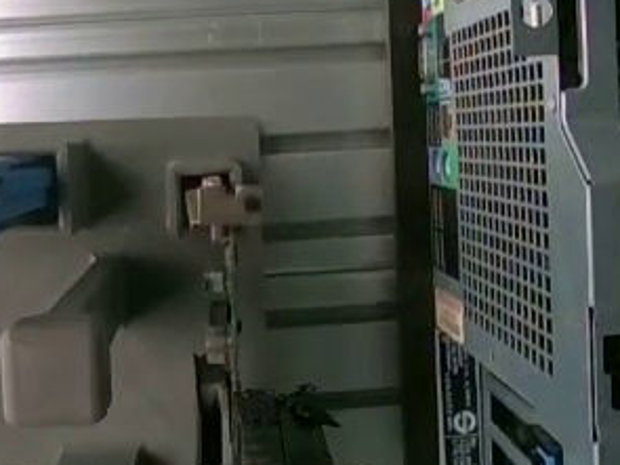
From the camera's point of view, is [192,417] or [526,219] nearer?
[526,219]

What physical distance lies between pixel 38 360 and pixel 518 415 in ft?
0.678

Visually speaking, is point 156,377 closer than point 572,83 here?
No

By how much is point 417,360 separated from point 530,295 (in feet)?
0.400

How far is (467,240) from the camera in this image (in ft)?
1.058

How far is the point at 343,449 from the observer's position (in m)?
0.395

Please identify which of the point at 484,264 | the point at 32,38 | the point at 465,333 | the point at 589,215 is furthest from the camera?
the point at 32,38

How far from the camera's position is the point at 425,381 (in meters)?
0.380

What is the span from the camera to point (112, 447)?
1.235ft

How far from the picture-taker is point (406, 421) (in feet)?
1.256

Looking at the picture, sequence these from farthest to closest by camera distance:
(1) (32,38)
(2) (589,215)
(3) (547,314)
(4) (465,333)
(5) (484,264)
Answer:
(1) (32,38) → (4) (465,333) → (5) (484,264) → (3) (547,314) → (2) (589,215)

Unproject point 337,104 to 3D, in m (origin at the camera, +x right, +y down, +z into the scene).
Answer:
(0.012, -0.059, 0.376)

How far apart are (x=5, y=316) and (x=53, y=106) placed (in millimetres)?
97

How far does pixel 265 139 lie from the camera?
1.231 ft

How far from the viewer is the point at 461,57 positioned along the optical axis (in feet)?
1.026

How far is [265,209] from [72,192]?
0.090 m

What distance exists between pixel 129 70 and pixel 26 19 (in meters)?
0.052

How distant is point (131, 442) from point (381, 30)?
0.717ft

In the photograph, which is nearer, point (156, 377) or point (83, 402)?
point (83, 402)

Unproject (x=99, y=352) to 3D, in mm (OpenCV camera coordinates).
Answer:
(-60, 34, 233)

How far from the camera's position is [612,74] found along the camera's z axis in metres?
0.230

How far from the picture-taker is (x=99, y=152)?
36.2 centimetres

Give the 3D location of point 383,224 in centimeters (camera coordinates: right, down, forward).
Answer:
(3.3, -0.4, 38.5)
